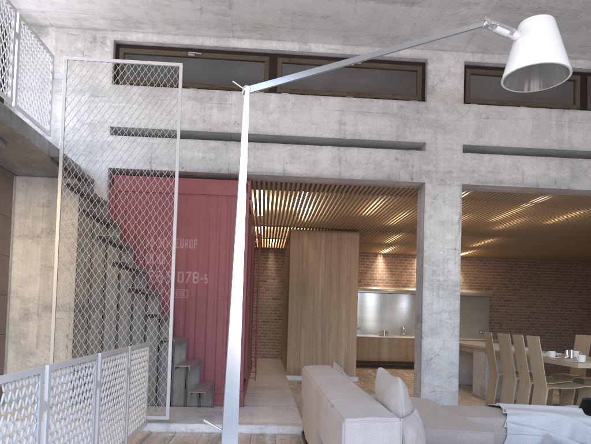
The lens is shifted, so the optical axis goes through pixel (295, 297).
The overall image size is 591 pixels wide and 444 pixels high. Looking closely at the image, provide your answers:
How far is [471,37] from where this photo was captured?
22.1ft

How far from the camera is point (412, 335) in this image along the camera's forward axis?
1451 centimetres

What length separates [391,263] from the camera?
15.0 metres

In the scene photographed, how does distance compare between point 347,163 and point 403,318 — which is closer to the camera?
point 347,163

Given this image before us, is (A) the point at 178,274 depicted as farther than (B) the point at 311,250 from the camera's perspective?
No

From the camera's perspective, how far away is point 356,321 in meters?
10.8

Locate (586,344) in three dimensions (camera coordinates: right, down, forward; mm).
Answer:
(4676, 745, 8127)

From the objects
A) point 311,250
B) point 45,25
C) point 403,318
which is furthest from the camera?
point 403,318

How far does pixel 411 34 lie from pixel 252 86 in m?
4.63

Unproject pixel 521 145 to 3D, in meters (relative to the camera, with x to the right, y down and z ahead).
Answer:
(3.18, -2.15, 7.13)

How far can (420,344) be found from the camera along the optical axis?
7.00 metres

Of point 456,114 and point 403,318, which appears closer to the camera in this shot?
point 456,114

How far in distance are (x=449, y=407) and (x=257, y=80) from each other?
499cm

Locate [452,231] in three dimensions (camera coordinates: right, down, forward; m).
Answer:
(2.18, -0.93, 7.03)

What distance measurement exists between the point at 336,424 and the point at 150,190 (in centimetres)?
497

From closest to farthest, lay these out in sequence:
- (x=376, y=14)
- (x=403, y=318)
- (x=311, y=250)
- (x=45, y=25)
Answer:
(x=376, y=14) → (x=45, y=25) → (x=311, y=250) → (x=403, y=318)

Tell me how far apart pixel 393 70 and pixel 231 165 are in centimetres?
268

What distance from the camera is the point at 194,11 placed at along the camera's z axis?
6.36 meters

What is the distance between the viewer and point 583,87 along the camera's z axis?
7311mm

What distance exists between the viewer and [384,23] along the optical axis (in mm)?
6502

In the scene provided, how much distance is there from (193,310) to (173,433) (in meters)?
1.84

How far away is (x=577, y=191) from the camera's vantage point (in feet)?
23.7

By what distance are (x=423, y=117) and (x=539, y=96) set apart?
1.78 meters
